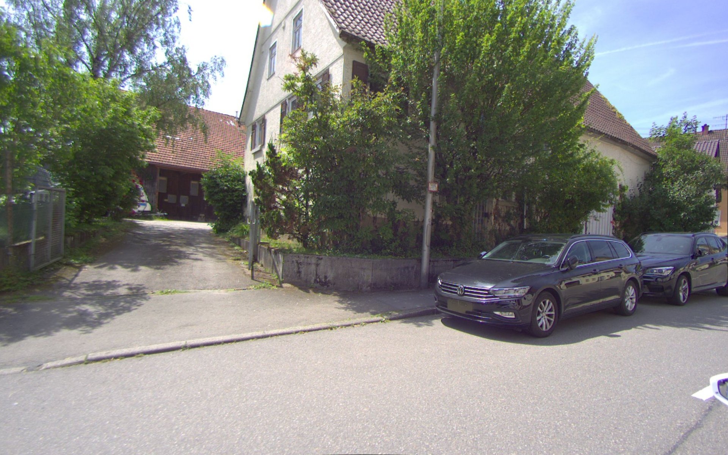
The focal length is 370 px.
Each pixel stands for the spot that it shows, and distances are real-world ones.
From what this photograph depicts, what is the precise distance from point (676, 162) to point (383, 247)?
57.2ft

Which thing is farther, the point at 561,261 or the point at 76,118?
the point at 76,118

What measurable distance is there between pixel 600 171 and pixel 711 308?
469 cm

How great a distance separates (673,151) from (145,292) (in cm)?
2270

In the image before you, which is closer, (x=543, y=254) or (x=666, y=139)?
(x=543, y=254)

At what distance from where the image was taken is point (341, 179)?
819 centimetres

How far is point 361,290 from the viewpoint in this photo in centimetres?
790

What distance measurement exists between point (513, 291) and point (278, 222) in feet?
16.8

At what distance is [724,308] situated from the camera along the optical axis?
7.41 meters

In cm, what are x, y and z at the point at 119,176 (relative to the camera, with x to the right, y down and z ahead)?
(-763, -159, 1153)

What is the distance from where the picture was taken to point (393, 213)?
8557mm

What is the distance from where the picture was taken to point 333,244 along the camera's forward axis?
924cm

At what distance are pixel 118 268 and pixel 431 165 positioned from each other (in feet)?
24.0

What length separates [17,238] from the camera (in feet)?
22.7

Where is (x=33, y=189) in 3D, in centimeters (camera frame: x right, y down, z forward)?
(-591, -69, 662)

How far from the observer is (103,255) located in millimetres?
9361

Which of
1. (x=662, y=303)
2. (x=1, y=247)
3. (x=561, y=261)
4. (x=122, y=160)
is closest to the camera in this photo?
(x=561, y=261)

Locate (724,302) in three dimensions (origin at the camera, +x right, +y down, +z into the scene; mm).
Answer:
(7768, 1515, 8121)

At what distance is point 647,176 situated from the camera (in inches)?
770

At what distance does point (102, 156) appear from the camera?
35.5 feet

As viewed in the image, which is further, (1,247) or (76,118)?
(76,118)

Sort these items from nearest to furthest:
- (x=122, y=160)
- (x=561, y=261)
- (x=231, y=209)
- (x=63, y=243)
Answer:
1. (x=561, y=261)
2. (x=63, y=243)
3. (x=122, y=160)
4. (x=231, y=209)

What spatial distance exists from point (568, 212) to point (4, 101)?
13.8 meters
